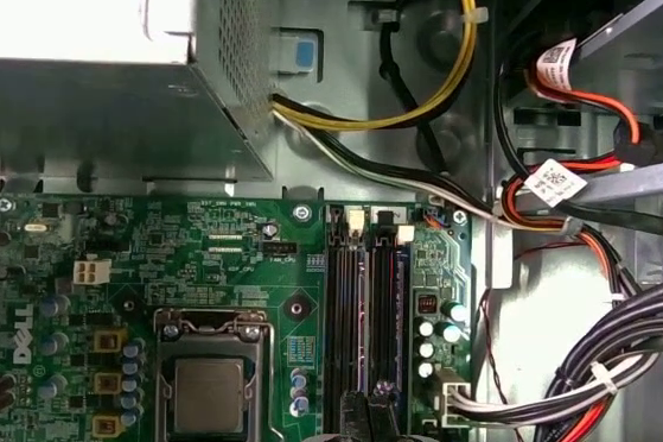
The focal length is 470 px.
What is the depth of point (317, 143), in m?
0.21
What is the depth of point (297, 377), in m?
0.21
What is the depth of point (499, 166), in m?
0.23
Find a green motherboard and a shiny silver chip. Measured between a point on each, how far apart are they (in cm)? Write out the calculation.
Green motherboard: at (142, 340), depth ≈ 20.8 cm
Shiny silver chip: at (209, 390), depth ≈ 20.5 cm
Offset across the image ≈ 3.7 cm
Depth offset = 20.8 − 20.5 = 0.3 cm
Distance = √(offset across the image² + depth offset²) = √(3.7² + 0.3²) = 3.7 cm
